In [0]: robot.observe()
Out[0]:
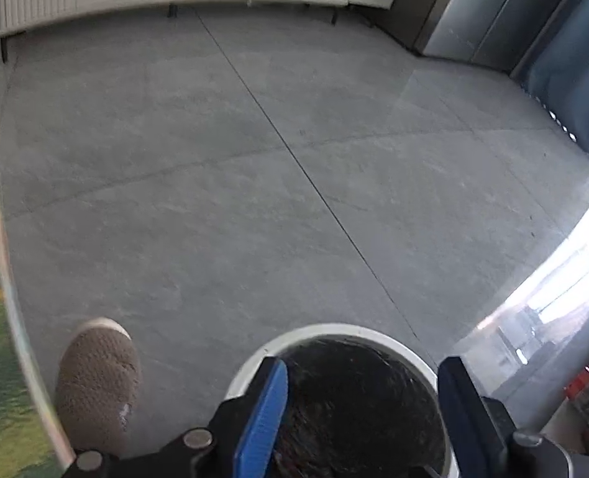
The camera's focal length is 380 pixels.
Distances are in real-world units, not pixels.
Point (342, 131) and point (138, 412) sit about 0.90 metres from each other.
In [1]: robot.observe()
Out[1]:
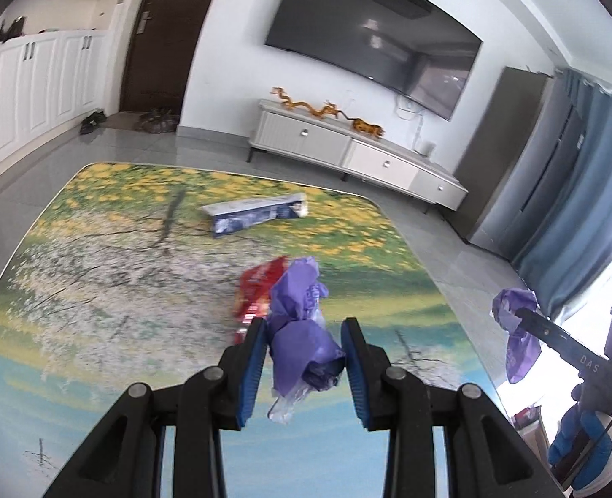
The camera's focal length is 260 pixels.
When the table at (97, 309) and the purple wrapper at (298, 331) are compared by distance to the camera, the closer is the purple wrapper.
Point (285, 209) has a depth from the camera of 0.35 metres.
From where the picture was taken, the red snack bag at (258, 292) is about 0.20 metres away.
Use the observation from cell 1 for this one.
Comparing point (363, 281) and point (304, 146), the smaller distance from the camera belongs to point (363, 281).
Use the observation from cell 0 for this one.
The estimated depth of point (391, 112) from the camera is 1.24 metres.
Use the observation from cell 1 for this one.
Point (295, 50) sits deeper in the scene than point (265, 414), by 1.20 metres.
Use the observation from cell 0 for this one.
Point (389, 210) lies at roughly 0.92 metres from the camera.
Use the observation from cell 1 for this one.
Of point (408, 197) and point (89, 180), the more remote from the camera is point (408, 197).
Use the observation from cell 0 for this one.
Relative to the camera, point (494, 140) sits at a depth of 1.33 metres.
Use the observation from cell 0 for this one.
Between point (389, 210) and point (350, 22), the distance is 1.36 metres.
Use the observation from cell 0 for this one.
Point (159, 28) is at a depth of 1.30 metres.
